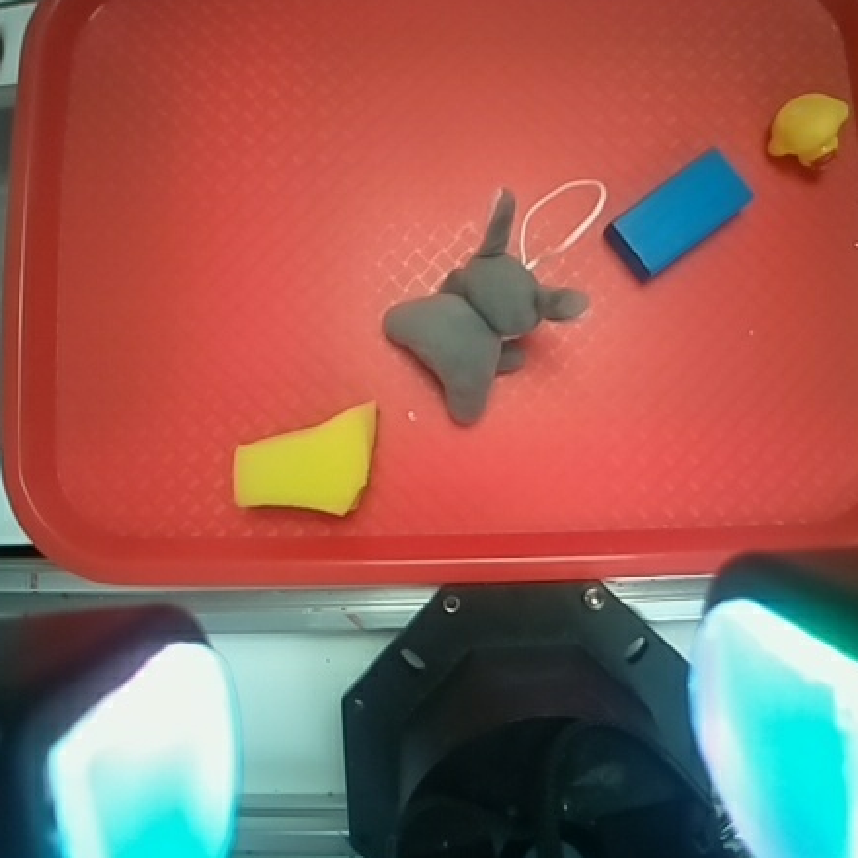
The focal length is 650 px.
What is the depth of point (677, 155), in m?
0.291
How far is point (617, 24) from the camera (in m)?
0.294
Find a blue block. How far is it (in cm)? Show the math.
Pixel: (679, 213)
Edge pixels: (624, 256), (736, 171)
Apparent span = √((736 - 624)² + (256 - 171)²) = 141 px
Physical span ≈ 6.3 cm
Distance from the camera = focal length · physical span / apparent span = 650 · 6.3 / 141 = 29.0 cm
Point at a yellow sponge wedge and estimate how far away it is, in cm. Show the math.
Pixel: (309, 465)
Edge pixels: (298, 431), (326, 514)
Apparent span = √((326 - 298)² + (514 - 431)²) = 88 px
Physical span ≈ 3.5 cm
Distance from the camera = focal length · physical span / apparent span = 650 · 3.5 / 88 = 25.9 cm
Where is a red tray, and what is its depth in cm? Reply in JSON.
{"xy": [465, 550], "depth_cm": 27.0}
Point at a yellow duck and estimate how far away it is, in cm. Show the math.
Pixel: (812, 127)
Edge pixels: (799, 160), (818, 93)
Apparent span = √((818 - 799)² + (160 - 93)²) = 70 px
Physical span ≈ 3.0 cm
Distance from the camera = focal length · physical span / apparent span = 650 · 3.0 / 70 = 27.9 cm
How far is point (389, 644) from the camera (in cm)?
25.7
